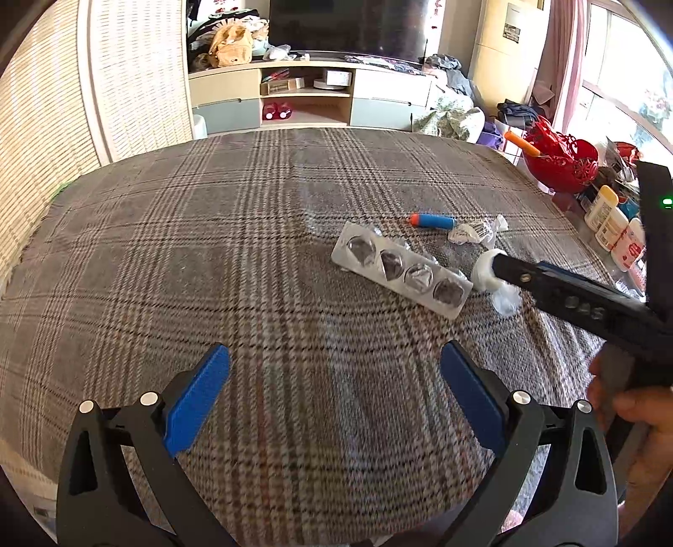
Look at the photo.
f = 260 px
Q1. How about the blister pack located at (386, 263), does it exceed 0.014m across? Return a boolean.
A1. true

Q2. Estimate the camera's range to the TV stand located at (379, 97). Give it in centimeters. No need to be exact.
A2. 120cm

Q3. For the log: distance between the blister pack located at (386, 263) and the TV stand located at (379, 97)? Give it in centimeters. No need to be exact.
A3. 140cm

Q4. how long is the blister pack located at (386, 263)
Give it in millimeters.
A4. 110mm

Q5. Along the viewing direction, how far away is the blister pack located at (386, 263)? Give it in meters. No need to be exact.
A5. 0.20m

